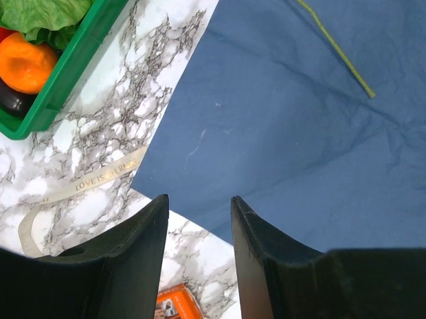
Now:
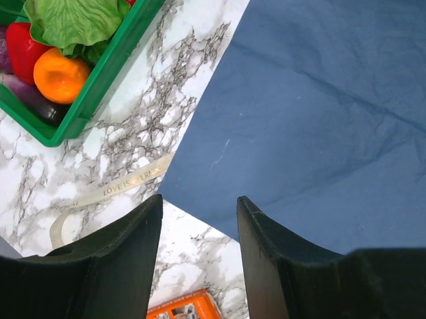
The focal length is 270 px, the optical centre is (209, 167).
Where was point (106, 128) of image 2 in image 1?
[77, 120]
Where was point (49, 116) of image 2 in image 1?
[14, 107]
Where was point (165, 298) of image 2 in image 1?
hidden
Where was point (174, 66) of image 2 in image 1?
[148, 55]
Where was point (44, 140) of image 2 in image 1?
[8, 132]
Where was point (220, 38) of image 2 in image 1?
[195, 27]
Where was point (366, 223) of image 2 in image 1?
[342, 213]
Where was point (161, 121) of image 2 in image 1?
[136, 113]
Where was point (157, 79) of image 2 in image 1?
[131, 69]
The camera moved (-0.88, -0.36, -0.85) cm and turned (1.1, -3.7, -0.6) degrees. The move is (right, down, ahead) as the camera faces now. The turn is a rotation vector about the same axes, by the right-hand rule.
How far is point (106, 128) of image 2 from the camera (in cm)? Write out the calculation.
Match in image 1: (77, 120)
Lens distortion: small
Without the rotation = (77, 120) rotated by (-1.1, 3.7, 0.6) degrees = (99, 125)
Shift in x = 99 - 106 = -7 px, too small to triangulate
Depth ~ 45.4 cm
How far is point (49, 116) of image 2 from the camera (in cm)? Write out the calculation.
Match in image 1: (14, 107)
Lens distortion: small
Without the rotation = (14, 107) rotated by (-1.1, 3.7, 0.6) degrees = (41, 113)
Shift in x = 41 - 49 = -8 px, too small to triangulate
Depth ~ 43.0 cm
